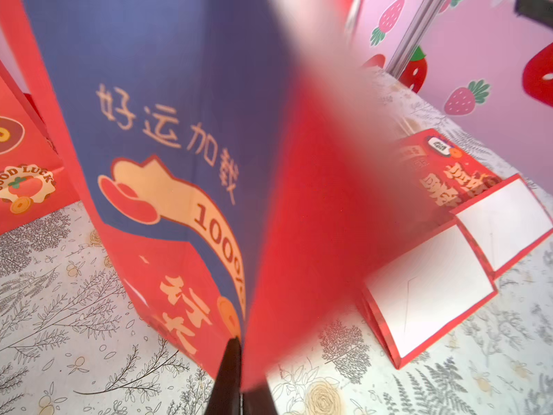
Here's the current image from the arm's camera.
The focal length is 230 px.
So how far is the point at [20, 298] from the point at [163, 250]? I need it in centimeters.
About 26.8 cm.
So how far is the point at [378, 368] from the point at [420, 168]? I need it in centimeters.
About 33.6 cm.
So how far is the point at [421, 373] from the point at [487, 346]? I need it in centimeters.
About 10.0 cm.
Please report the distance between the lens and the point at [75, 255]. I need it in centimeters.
About 25.8 cm.
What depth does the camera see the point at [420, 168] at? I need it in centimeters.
About 46.2 cm.
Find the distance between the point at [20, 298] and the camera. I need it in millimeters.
About 223 mm.
